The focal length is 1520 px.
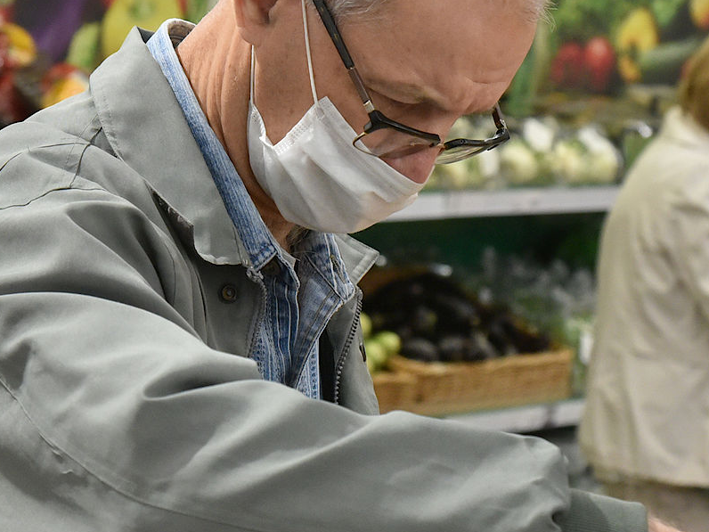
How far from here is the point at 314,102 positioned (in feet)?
4.52

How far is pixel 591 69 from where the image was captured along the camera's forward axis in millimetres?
4672

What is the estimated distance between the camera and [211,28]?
146 cm

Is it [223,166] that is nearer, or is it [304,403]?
[304,403]

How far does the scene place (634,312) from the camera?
3513 mm

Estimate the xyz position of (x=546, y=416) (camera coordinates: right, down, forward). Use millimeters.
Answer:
(500, 392, 3954)

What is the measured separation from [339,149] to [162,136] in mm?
176

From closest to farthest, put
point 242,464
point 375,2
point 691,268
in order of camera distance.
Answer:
1. point 242,464
2. point 375,2
3. point 691,268

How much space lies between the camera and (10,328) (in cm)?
97

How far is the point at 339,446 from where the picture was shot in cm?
86

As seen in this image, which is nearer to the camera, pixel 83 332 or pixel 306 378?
pixel 83 332

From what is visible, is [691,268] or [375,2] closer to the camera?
[375,2]

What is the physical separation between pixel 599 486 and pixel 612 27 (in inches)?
61.3

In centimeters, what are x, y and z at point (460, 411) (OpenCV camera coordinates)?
(27, 36, 378)

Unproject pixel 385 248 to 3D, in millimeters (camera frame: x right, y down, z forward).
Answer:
(90, -52, 4442)

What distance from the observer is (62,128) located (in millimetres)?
1273

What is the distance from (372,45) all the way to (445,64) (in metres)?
0.07

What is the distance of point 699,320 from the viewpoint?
3.47 metres

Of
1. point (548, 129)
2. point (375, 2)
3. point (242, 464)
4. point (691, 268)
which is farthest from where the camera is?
point (548, 129)

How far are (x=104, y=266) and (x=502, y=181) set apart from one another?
9.75ft

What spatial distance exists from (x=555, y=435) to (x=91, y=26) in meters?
1.80

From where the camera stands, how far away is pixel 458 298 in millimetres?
4146

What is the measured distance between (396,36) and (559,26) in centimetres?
333
